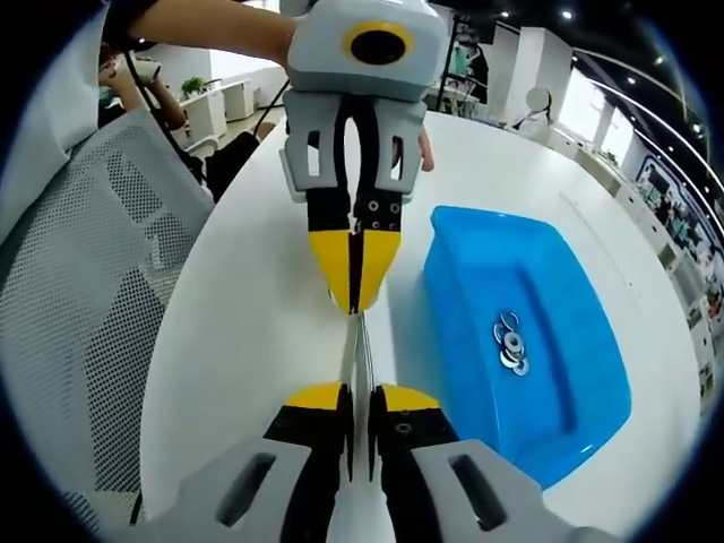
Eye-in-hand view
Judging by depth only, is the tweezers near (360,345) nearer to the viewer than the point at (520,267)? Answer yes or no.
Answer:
Yes
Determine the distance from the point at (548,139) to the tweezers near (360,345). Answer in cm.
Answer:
375.8 cm
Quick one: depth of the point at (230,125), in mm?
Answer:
2929 mm
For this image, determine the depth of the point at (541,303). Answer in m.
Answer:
0.161 m
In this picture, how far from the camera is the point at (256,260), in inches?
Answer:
7.0 in
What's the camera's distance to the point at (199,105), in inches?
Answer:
77.2 in
